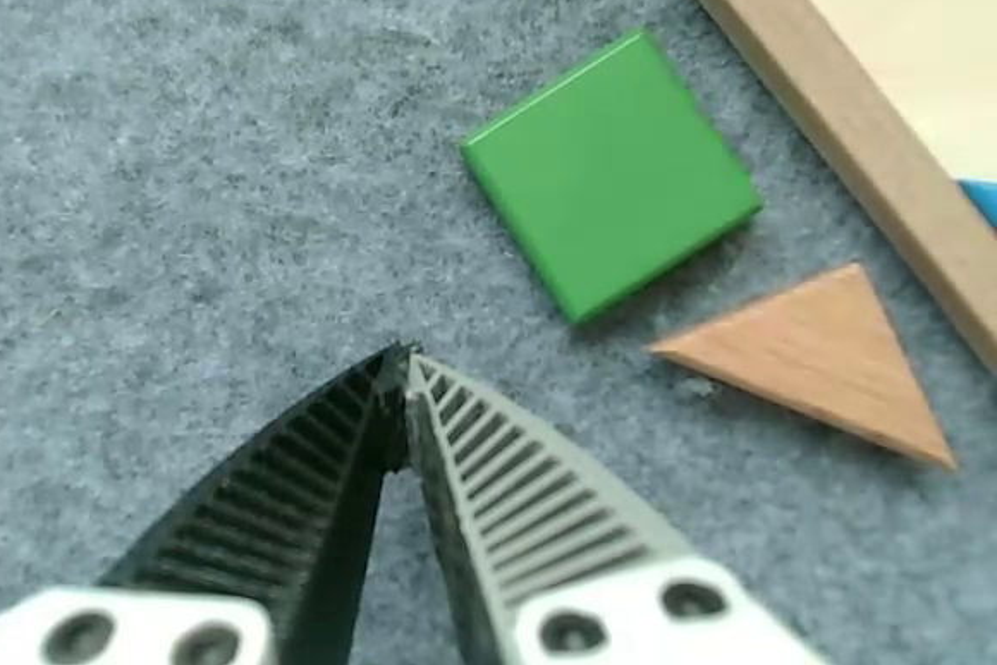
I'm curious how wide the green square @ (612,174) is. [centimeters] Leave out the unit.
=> 3.5
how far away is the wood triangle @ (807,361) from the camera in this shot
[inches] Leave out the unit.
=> 4.6
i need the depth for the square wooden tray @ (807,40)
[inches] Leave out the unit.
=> 4.7
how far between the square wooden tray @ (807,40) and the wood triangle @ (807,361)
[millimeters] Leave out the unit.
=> 49
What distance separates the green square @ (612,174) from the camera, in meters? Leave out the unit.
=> 0.122
